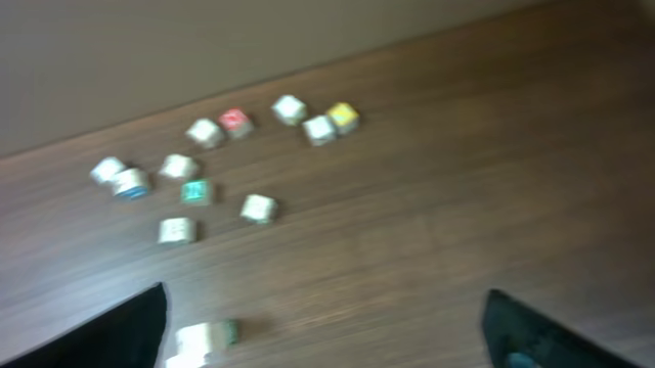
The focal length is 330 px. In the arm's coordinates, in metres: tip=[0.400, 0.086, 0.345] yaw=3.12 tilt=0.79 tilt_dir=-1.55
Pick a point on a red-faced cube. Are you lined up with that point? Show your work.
Red-faced cube: pixel (235, 122)
Where the gripper would land if lowered straight down: (337, 306)
Gap right in the image ≈ -0.151 m
Gap up in the image ≈ 0.261 m
Image right, in the arm's axes = (cos(yaw), sin(yaw)) = (cos(3.12), sin(3.12)) = (-1.000, 0.022)
Image up, in the arm's axes = (-sin(yaw), cos(yaw)) = (-0.022, -1.000)
Move = gap right × image right + gap up × image up = -0.151 × (-1.000, 0.022) + 0.261 × (-0.022, -1.000) = (0.145, -0.264) m
New position = tip + move = (0.400, 0.086) + (0.145, -0.264) = (0.545, -0.178) m
Length of the move = √(0.145² + (-0.264)²) = 0.301 m
Lined up (within 0.02 m)? 0.301 ≥ 0.02, so no
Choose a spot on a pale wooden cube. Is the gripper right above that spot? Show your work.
Pale wooden cube: pixel (290, 108)
Where the gripper would land if lowered straight down: (337, 306)
Gap right in the image ≈ -0.068 m
Gap up in the image ≈ 0.281 m
Image right, in the arm's axes = (cos(yaw), sin(yaw)) = (cos(3.12), sin(3.12)) = (-1.000, 0.022)
Image up, in the arm's axes = (-sin(yaw), cos(yaw)) = (-0.022, -1.000)
Move = gap right × image right + gap up × image up = -0.068 × (-1.000, 0.022) + 0.281 × (-0.022, -1.000) = (0.062, -0.282) m
New position = tip + move = (0.400, 0.086) + (0.062, -0.282) = (0.462, -0.196) m
Length of the move = √(0.062² + (-0.282)²) = 0.289 m
Lined up (within 0.02 m)? 0.289 ≥ 0.02, so no
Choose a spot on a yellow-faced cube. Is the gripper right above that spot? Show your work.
Yellow-faced cube: pixel (342, 112)
Where the gripper would land if lowered straight down: (337, 306)
Gap right in the image ≈ 0.010 m
Gap up in the image ≈ 0.270 m
Image right, in the arm's axes = (cos(yaw), sin(yaw)) = (cos(3.12), sin(3.12)) = (-1.000, 0.022)
Image up, in the arm's axes = (-sin(yaw), cos(yaw)) = (-0.022, -1.000)
Move = gap right × image right + gap up × image up = 0.010 × (-1.000, 0.022) + 0.270 × (-0.022, -1.000) = (-0.016, -0.270) m
New position = tip + move = (0.400, 0.086) + (-0.016, -0.270) = (0.384, -0.184) m
Length of the move = √((-0.016)² + (-0.270)²) = 0.270 m
Lined up (within 0.02 m)? 0.270 ≥ 0.02, so no
